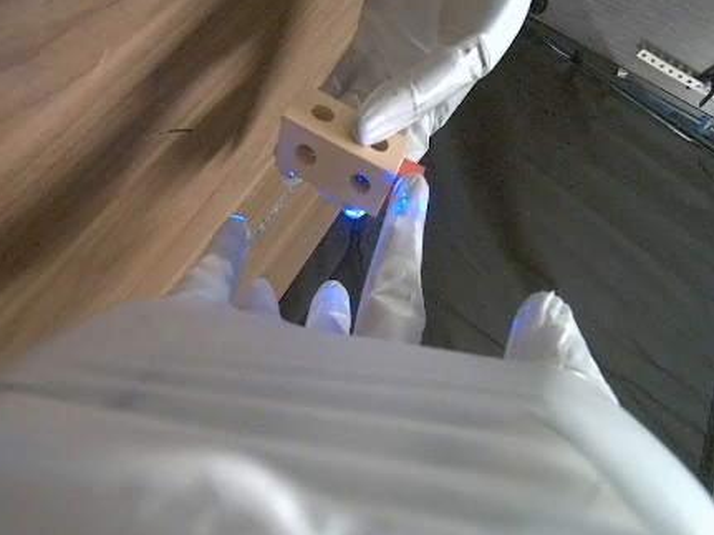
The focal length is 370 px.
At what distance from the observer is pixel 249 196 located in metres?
0.361

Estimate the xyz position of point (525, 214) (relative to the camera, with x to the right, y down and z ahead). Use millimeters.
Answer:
(366, -107, 806)

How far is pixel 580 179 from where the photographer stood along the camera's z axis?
0.859 meters

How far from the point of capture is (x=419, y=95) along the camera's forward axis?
0.603ft

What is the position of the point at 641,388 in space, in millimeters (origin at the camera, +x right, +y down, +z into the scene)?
(540, 212, 709)

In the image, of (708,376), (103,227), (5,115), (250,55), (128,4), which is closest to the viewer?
(5,115)

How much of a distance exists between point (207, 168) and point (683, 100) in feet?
7.833

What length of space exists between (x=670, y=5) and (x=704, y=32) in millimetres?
187

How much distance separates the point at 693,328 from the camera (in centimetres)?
76.8

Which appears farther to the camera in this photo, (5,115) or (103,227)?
(103,227)

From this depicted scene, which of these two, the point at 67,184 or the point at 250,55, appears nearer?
the point at 67,184

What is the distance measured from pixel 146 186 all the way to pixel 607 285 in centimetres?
85.2

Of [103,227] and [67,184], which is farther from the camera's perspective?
[103,227]

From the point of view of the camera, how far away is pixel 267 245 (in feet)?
1.556

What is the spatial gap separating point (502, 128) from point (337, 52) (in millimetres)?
630

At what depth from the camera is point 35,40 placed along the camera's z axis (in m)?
0.141

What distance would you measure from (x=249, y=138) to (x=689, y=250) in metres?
0.984

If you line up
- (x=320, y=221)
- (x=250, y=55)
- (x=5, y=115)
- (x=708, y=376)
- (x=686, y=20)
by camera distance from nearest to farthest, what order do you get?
(x=5, y=115), (x=250, y=55), (x=320, y=221), (x=708, y=376), (x=686, y=20)

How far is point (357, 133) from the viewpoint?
0.577 feet

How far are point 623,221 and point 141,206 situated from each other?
950 mm

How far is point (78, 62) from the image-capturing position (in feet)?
0.523

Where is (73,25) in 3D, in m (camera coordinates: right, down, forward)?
(-0.118, -0.093, 0.151)

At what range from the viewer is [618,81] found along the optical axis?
0.988 metres
